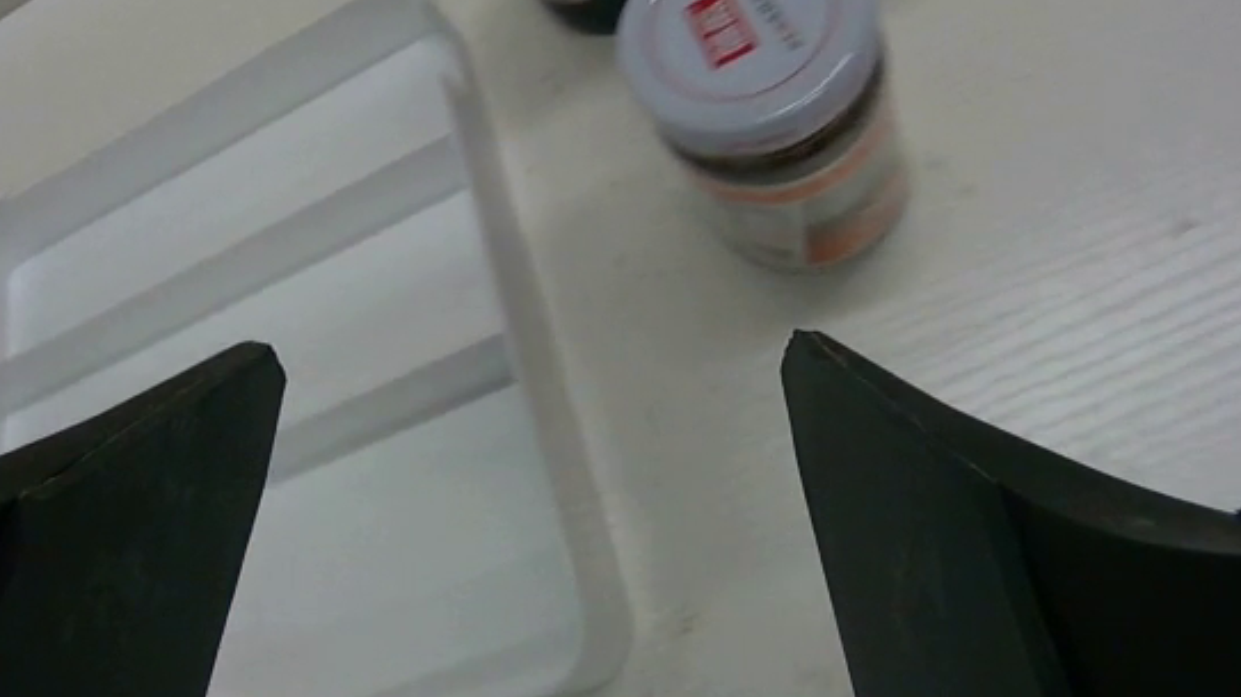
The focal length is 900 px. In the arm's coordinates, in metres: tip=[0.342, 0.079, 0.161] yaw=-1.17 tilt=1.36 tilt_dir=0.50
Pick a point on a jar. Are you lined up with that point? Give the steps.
Jar: at (750, 49)
Going straight down, the gripper lands at: (755, 496)
Error right in the image ~ 0.034 m
Error up in the image ~ 0.081 m
Image right, in the arm's axes = (cos(yaw), sin(yaw)) = (cos(-1.17), sin(-1.17)) = (0.390, -0.921)
Image up, in the arm's axes = (-sin(yaw), cos(yaw)) = (0.921, 0.390)
Move = error right * image right + error up * image up = 0.034 * (0.390, -0.921) + 0.081 * (0.921, 0.390) = (0.088, 0.000) m
Target = tip + move = (0.342, 0.079) + (0.088, 0.000) = (0.430, 0.079) m
Length of the move = sqrt(0.088**2 + 0.000**2) = 0.088 m
Lined up (within 0.02 m)? 0.088 >= 0.02, so no
